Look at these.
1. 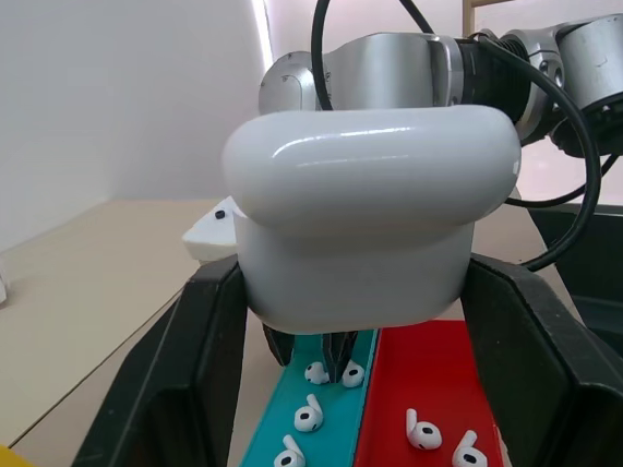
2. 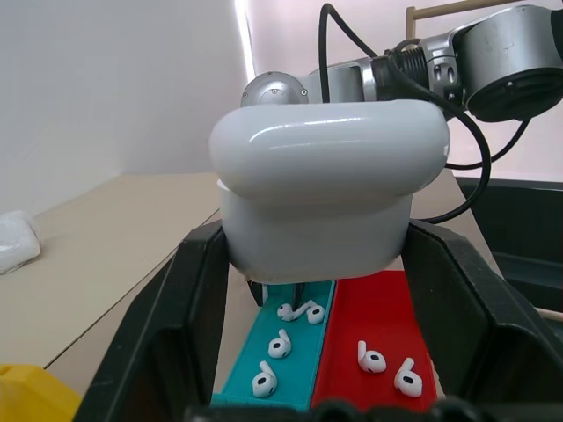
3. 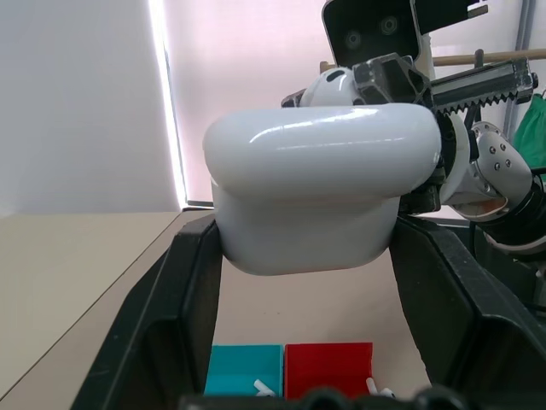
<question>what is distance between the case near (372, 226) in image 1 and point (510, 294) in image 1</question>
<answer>2.7 cm.</answer>
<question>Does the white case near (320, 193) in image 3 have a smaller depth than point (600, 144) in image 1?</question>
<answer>Yep.</answer>
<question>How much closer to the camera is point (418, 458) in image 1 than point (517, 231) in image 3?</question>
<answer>3.7 cm.</answer>
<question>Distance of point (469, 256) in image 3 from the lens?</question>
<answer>6.8 cm.</answer>
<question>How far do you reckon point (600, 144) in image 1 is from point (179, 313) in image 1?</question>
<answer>27.6 cm.</answer>
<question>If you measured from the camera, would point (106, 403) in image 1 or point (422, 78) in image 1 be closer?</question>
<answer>Point (106, 403) in image 1.</answer>
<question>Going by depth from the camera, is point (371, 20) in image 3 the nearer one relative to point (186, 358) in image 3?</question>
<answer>Nope.</answer>
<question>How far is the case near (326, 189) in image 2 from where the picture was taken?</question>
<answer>7.4 cm.</answer>
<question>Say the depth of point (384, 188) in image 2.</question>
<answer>7.5 cm.</answer>
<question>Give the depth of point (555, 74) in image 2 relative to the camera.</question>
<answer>22.8 cm.</answer>
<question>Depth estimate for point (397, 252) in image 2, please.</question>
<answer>9.3 cm.</answer>
